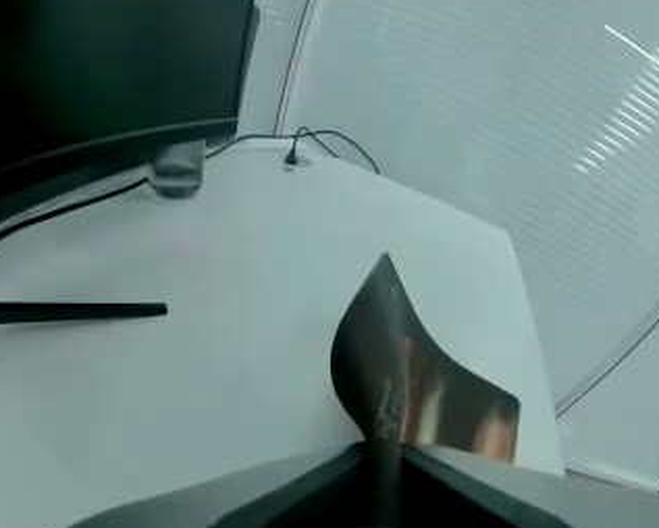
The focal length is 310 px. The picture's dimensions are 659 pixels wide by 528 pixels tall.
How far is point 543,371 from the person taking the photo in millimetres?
281

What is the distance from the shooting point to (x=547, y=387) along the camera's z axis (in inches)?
10.25

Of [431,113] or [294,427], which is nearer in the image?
[294,427]

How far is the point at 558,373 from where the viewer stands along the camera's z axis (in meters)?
0.770

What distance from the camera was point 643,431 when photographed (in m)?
0.709

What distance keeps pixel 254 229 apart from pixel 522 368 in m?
0.336

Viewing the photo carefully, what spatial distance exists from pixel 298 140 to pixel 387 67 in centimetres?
26.1

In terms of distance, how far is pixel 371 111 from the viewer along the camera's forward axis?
680 mm

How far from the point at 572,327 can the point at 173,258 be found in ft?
3.057

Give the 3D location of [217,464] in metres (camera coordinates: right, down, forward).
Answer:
(-0.067, 0.111, 0.156)

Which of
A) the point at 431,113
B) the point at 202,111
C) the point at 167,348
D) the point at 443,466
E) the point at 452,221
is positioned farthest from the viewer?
the point at 431,113

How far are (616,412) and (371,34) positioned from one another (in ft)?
4.447

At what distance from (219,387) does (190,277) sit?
11.6 centimetres

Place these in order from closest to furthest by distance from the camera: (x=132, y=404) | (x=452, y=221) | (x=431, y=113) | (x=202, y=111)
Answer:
(x=132, y=404) < (x=202, y=111) < (x=452, y=221) < (x=431, y=113)

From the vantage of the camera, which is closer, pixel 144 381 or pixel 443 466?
pixel 443 466

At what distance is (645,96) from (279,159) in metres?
0.777

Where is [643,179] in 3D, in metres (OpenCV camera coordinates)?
(0.693, -0.213, 0.489)

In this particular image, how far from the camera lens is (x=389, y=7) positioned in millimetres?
563

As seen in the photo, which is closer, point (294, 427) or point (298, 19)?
point (294, 427)

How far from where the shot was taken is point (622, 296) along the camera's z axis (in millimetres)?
609

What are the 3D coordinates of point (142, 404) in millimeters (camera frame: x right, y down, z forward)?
(-118, 83, 173)

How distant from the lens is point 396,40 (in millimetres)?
592

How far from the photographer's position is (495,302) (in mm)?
373
